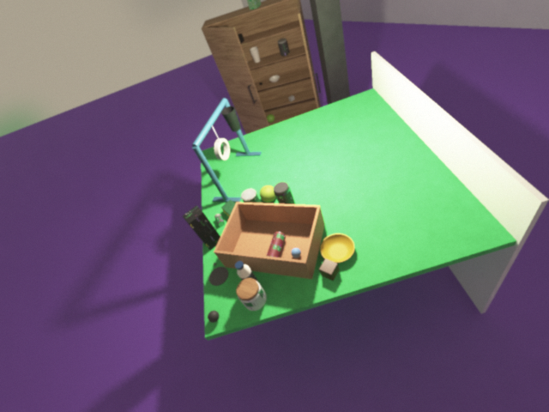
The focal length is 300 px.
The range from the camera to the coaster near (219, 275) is 1.27 m.
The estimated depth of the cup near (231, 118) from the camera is 1.48 m.
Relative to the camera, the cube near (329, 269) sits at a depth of 1.09 m.
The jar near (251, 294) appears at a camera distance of 1.06 m.
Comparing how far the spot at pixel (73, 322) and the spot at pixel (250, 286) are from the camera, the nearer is the spot at pixel (250, 286).
